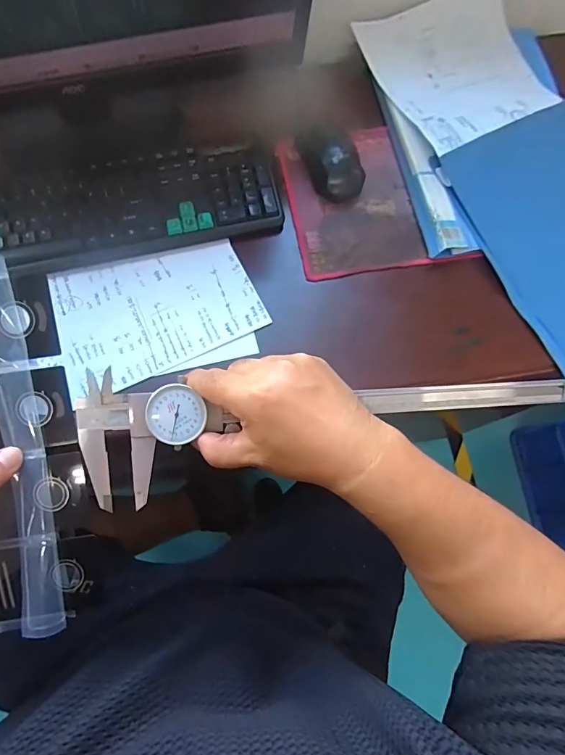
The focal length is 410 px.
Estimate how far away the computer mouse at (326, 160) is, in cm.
50.6
